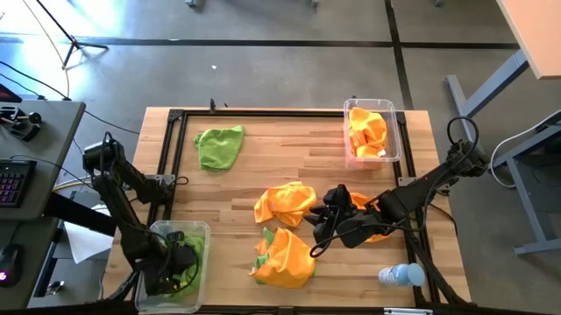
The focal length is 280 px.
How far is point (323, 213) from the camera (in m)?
0.772
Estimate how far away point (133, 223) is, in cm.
67.5
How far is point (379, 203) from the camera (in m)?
0.627
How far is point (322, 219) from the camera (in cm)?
71.3
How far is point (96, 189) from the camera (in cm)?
64.3
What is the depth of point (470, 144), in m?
0.682
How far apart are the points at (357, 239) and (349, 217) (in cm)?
8.7
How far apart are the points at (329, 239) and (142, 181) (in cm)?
56.9
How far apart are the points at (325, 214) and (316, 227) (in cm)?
10.9
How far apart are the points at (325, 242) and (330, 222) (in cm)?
6.1
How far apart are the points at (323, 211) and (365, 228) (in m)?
0.202
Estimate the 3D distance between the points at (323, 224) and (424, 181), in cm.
24.8
